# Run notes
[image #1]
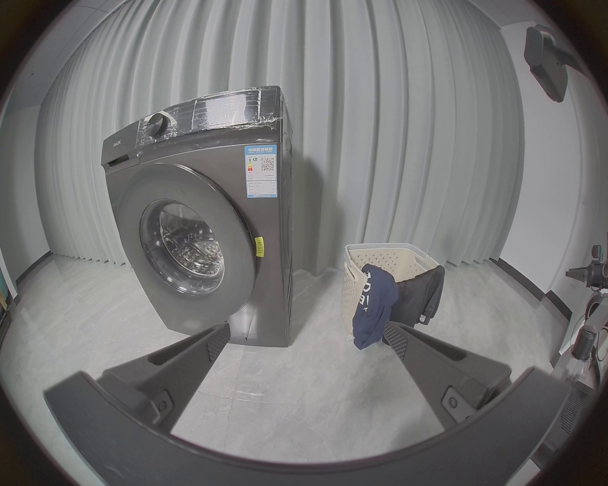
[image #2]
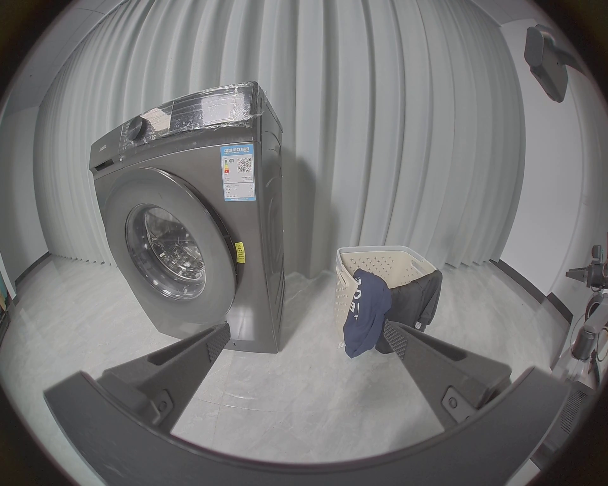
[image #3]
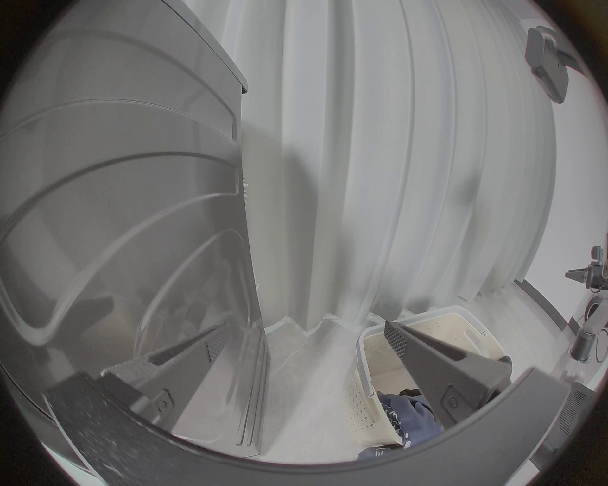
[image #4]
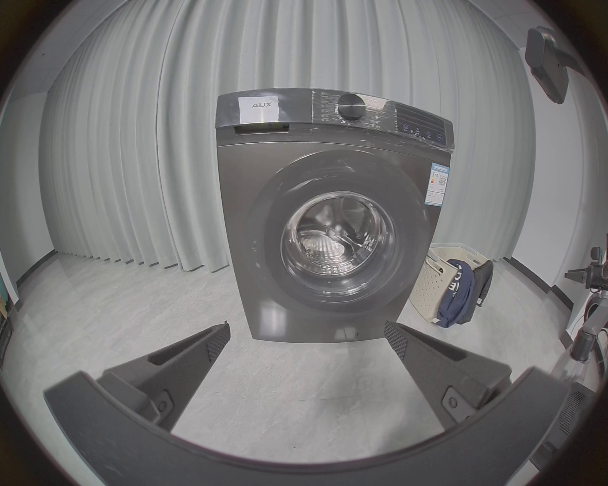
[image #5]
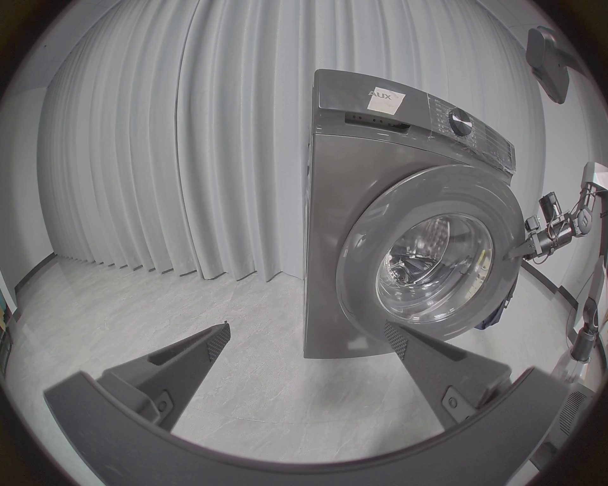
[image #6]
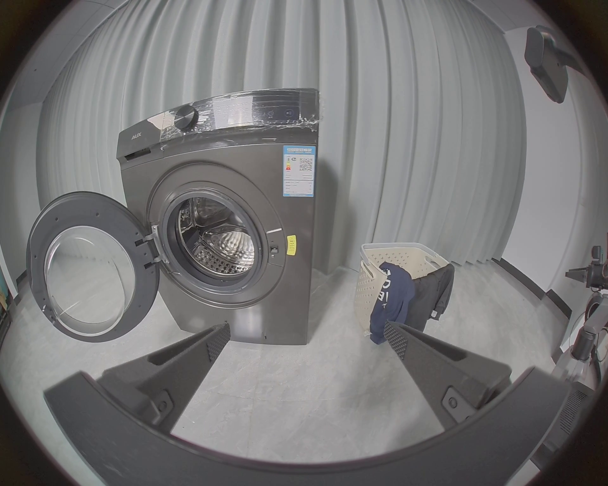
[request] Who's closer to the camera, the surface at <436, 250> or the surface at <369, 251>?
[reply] the surface at <369, 251>
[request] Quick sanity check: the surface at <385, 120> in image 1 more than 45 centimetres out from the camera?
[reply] yep
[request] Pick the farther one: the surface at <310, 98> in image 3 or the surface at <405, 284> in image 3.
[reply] the surface at <405, 284> in image 3
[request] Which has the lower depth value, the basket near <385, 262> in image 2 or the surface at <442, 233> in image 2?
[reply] the basket near <385, 262> in image 2
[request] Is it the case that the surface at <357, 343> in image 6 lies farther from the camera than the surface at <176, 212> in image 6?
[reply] yep
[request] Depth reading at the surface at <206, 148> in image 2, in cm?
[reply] 26.8 centimetres
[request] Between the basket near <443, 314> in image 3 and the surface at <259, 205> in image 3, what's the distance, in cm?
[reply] 62.6 centimetres
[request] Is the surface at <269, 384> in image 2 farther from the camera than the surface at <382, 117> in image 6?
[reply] nope
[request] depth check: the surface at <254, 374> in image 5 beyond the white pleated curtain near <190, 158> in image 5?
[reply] nope
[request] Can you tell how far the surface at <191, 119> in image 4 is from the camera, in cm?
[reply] 64.5 centimetres
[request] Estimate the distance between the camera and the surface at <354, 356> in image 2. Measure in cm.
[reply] 47.0 centimetres
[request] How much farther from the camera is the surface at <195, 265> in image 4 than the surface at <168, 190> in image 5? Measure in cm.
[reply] 31.7 centimetres
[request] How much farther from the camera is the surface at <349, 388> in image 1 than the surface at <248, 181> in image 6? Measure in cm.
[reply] 11.0 centimetres
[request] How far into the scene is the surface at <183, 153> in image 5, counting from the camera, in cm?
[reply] 62.3 centimetres
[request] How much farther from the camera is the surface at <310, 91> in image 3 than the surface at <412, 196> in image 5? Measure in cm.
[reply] 6.6 centimetres
